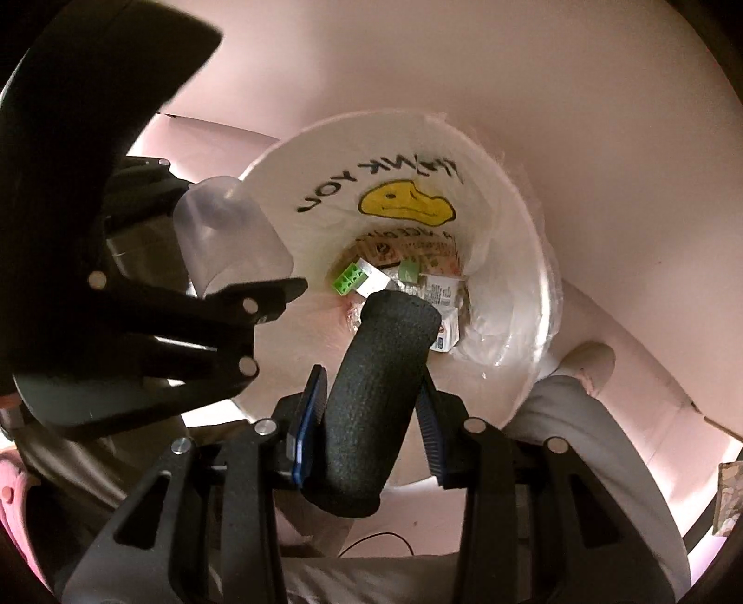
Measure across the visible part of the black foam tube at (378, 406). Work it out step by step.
Actual span ≈ 2.9 cm
Endpoints: (331, 390), (410, 418)
Span in the image = √((410 - 331)² + (418 - 390)²) = 84 px
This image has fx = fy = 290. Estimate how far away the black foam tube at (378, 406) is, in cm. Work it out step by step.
Depth = focal length · actual span / span in the image = 290 · 2.9 / 84 = 10.0 cm
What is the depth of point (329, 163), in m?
0.213
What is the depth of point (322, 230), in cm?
33.3
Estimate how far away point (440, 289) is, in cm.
35.6
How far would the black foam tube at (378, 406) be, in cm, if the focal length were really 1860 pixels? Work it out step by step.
Depth = focal length · actual span / span in the image = 1860 · 2.9 / 84 = 64.2 cm
